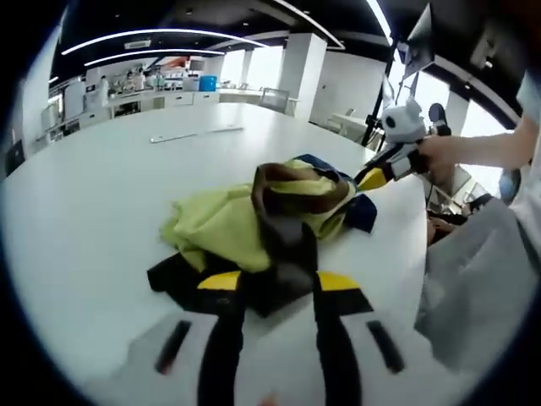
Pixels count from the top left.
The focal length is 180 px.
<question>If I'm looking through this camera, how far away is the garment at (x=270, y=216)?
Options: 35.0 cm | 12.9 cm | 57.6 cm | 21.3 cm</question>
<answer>12.9 cm</answer>
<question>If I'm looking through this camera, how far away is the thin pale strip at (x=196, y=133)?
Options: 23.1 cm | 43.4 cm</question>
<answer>43.4 cm</answer>
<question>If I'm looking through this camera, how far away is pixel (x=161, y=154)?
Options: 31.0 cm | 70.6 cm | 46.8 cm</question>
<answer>31.0 cm</answer>
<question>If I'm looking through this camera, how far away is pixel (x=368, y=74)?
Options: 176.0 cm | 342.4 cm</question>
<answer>342.4 cm</answer>
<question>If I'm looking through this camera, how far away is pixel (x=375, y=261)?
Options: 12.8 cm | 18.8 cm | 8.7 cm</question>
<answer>18.8 cm</answer>
